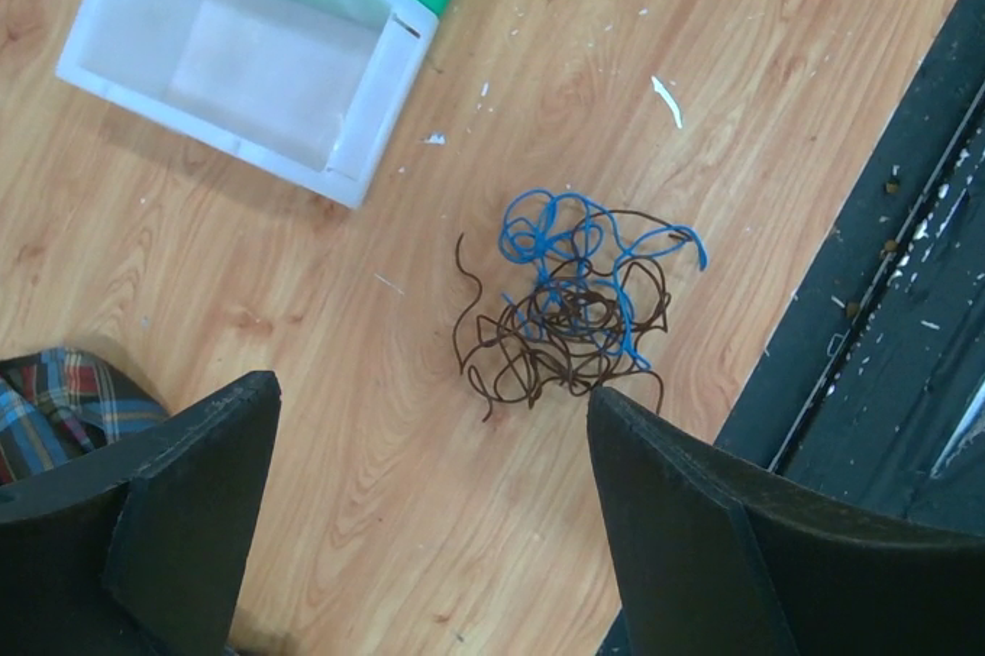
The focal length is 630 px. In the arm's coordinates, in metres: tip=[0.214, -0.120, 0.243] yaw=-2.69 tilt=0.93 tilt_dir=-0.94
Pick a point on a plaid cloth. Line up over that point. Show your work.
Plaid cloth: pixel (58, 406)
Where the gripper would land: (524, 362)
Error right in the image: about -0.298 m
Error up in the image: about -0.035 m
Image right, in the arm's axes = (cos(yaw), sin(yaw)) = (cos(-2.69), sin(-2.69)) = (-0.900, -0.436)
Image up, in the arm's axes = (-sin(yaw), cos(yaw)) = (0.436, -0.900)
Move = error right * image right + error up * image up = -0.298 * (-0.900, -0.436) + (-0.035) * (0.436, -0.900) = (0.253, 0.161) m
New position = tip + move = (0.214, -0.120) + (0.253, 0.161) = (0.467, 0.041) m
Length of the move = sqrt(0.253^2 + 0.161^2) = 0.300 m
Lined up already (within 0.02 m)? 0.300 >= 0.02, so no
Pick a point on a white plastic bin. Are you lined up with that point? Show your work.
White plastic bin: pixel (262, 54)
Where the gripper would land: (524, 362)
Error right in the image: about -0.171 m
Error up in the image: about 0.197 m
Image right, in the arm's axes = (cos(yaw), sin(yaw)) = (cos(-2.69), sin(-2.69)) = (-0.900, -0.436)
Image up, in the arm's axes = (-sin(yaw), cos(yaw)) = (0.436, -0.900)
Move = error right * image right + error up * image up = -0.171 * (-0.900, -0.436) + 0.197 * (0.436, -0.900) = (0.240, -0.103) m
New position = tip + move = (0.214, -0.120) + (0.240, -0.103) = (0.454, -0.223) m
Length of the move = sqrt(0.240^2 + (-0.103)^2) = 0.261 m
Lined up (within 0.02 m)? 0.261 >= 0.02, so no
